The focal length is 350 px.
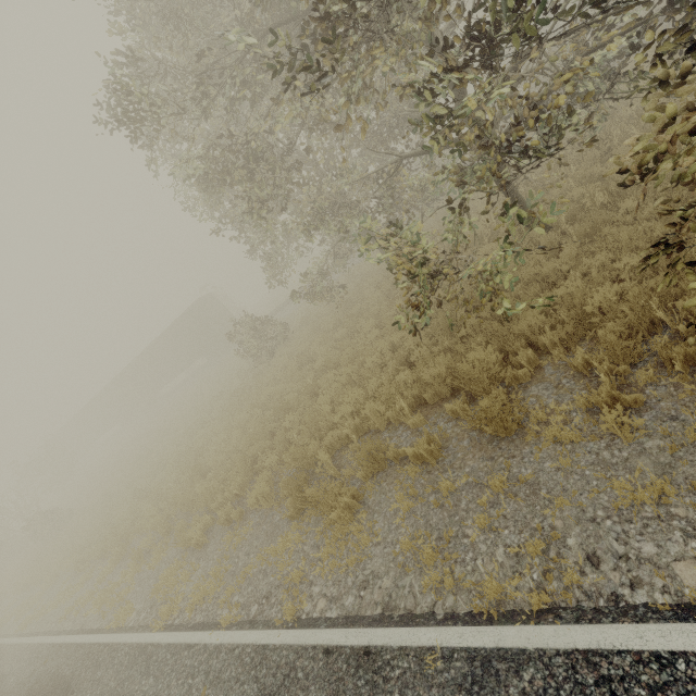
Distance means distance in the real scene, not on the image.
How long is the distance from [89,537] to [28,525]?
10.0 m

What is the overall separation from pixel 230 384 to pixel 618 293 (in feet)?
62.8

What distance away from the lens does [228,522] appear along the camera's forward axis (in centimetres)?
820

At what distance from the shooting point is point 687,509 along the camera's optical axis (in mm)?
3045

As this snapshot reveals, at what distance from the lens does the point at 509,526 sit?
12.9 ft

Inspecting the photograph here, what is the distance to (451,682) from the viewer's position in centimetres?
307

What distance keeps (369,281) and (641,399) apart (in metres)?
12.9

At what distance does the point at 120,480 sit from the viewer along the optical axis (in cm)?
2136

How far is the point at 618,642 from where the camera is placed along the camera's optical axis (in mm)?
2611

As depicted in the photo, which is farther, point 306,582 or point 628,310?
point 306,582

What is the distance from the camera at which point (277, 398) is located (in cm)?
1242

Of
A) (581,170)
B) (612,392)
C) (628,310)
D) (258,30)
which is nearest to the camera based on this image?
(612,392)

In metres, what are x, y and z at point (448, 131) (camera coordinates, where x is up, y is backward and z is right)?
(2.95, -4.74, 1.37)

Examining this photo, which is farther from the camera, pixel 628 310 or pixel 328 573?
pixel 328 573

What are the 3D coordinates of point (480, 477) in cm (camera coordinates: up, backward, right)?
(-175, -468, 178)

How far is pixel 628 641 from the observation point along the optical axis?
2.58 meters

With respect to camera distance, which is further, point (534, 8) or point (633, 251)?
point (633, 251)

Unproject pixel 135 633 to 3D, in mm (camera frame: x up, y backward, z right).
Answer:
(-5835, -7113, -4346)

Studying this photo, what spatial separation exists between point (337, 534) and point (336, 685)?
6.48 ft

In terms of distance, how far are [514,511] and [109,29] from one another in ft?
37.6

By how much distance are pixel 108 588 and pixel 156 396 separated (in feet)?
108

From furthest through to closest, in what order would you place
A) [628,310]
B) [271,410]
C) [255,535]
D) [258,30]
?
[271,410], [258,30], [255,535], [628,310]
